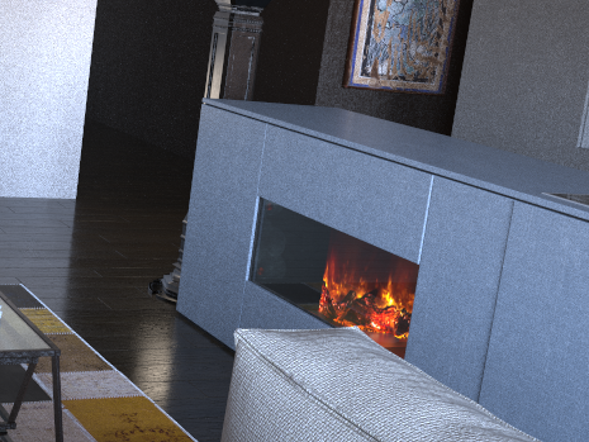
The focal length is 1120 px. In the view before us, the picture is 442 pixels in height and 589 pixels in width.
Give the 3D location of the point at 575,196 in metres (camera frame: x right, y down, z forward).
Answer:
(0.67, -0.06, 2.80)

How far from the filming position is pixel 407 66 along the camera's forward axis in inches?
284

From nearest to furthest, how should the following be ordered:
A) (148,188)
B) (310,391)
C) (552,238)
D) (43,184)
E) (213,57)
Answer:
1. (310,391)
2. (552,238)
3. (213,57)
4. (43,184)
5. (148,188)

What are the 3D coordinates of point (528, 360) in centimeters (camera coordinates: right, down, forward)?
(55, 33, 274)

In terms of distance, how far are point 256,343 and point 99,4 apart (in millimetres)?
8461

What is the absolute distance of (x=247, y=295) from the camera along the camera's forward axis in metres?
3.86

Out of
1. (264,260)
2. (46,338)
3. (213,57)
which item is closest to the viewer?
(46,338)

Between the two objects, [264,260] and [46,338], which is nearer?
[46,338]

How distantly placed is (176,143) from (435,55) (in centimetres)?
225

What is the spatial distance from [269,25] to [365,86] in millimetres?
845

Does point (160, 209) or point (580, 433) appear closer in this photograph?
point (580, 433)

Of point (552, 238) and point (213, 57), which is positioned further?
point (213, 57)

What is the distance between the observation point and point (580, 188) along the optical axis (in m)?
3.01

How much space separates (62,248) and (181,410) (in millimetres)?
1938

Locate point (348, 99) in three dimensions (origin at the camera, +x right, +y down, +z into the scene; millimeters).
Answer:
(335, -761, 7092)

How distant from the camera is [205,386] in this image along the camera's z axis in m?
3.57

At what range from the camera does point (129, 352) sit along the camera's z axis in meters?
3.78

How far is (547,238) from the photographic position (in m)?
2.70

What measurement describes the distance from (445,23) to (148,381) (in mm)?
4375

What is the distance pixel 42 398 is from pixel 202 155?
1268 millimetres

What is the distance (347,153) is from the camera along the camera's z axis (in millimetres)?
3376

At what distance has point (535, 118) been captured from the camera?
598cm

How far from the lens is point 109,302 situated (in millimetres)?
4339
